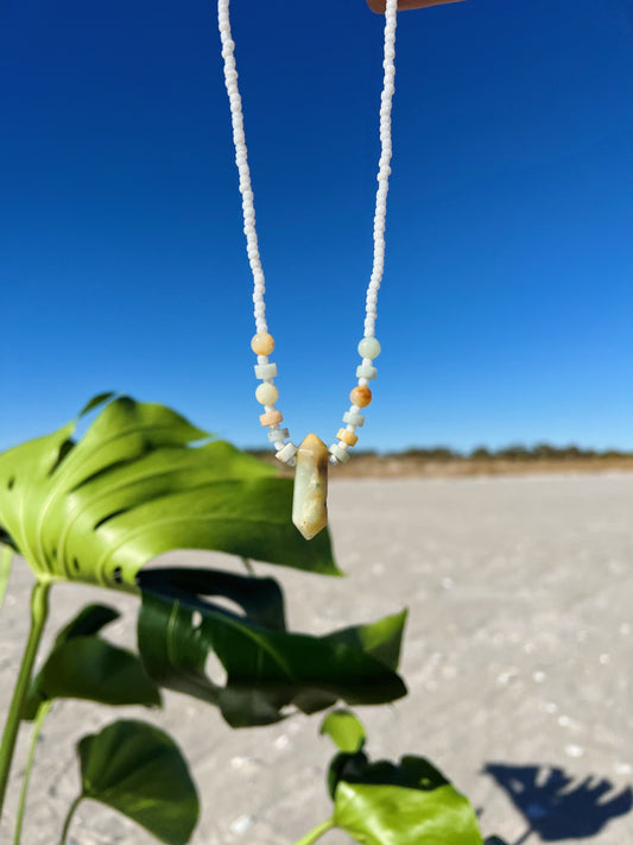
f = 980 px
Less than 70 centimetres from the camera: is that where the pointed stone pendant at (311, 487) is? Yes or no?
Yes
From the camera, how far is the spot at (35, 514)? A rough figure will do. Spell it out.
Thirty-seven centimetres
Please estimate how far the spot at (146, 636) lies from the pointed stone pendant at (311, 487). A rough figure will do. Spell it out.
Nine centimetres
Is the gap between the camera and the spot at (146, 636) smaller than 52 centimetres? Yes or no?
Yes
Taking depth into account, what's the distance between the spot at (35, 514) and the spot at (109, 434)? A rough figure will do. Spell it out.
Four centimetres
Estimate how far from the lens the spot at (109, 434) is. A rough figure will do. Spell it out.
Thirty-eight centimetres
